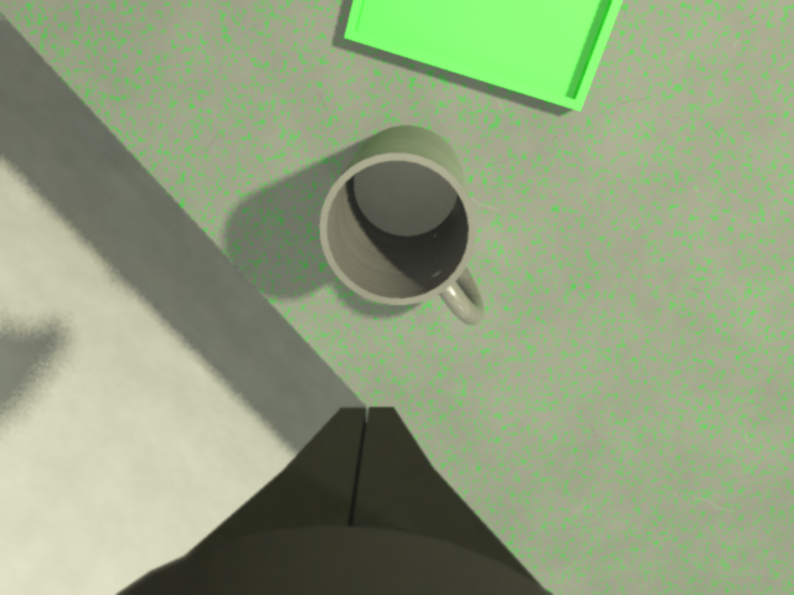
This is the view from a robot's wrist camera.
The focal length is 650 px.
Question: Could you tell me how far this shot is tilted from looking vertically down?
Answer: around 21 deg

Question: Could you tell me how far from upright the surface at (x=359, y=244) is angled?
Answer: around 0 deg

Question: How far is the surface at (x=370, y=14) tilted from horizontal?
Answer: around 0 deg

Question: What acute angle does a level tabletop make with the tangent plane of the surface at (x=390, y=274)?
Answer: around 90 deg

